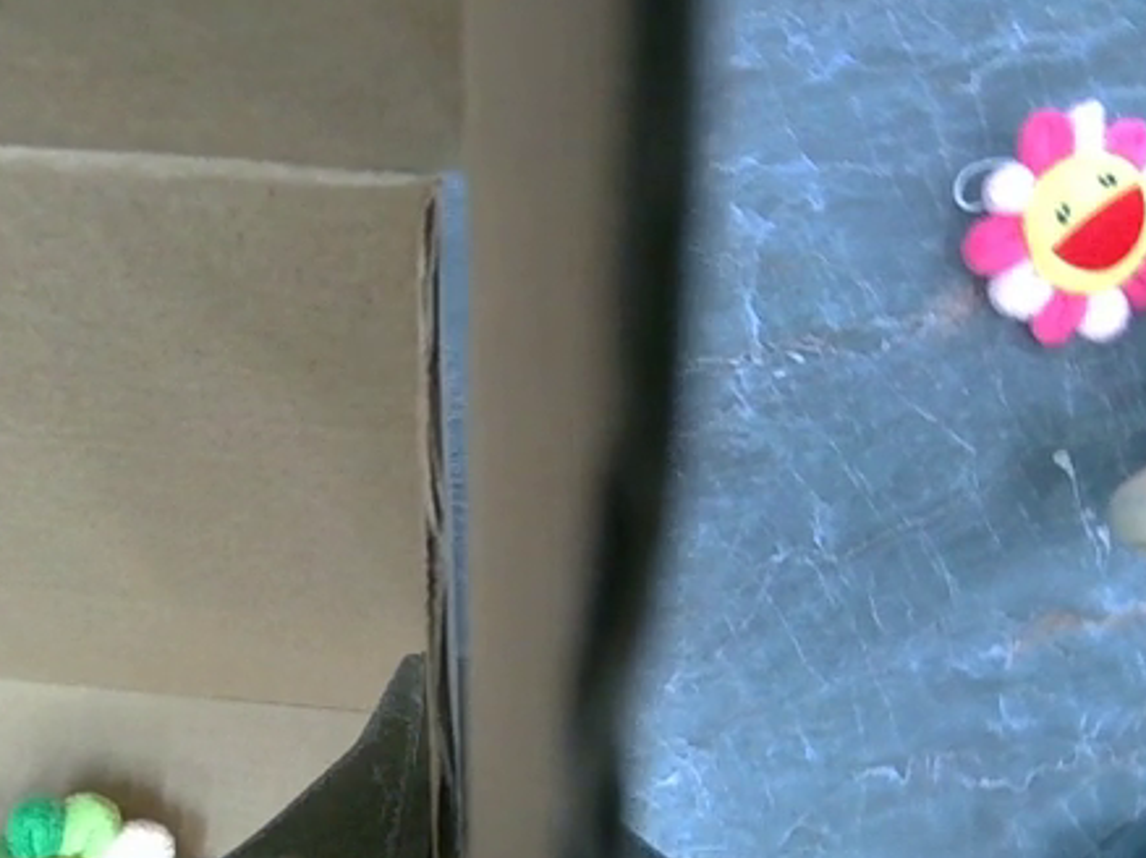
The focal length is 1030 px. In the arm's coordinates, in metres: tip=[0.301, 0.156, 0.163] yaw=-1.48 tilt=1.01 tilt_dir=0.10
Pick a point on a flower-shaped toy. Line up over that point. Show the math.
Flower-shaped toy: pixel (1076, 247)
Where the gripper would land: (467, 683)
Error right in the picture ≈ 0.177 m
Error up in the picture ≈ 0.122 m
Picture right, in the arm's axes = (cos(yaw), sin(yaw)) = (cos(-1.48), sin(-1.48)) = (0.091, -0.996)
Picture up, in the arm's axes = (-sin(yaw), cos(yaw)) = (0.996, 0.091)
Move = error right · picture right + error up · picture up = 0.177 · (0.091, -0.996) + 0.122 · (0.996, 0.091) = (0.138, -0.165) m
New position = tip + move = (0.301, 0.156) + (0.138, -0.165) = (0.439, -0.009) m
Distance to move = √(0.138² + (-0.165)²) = 0.215 m
Lined up before moving (within 0.02 m)? 0.215 ≥ 0.02, so no
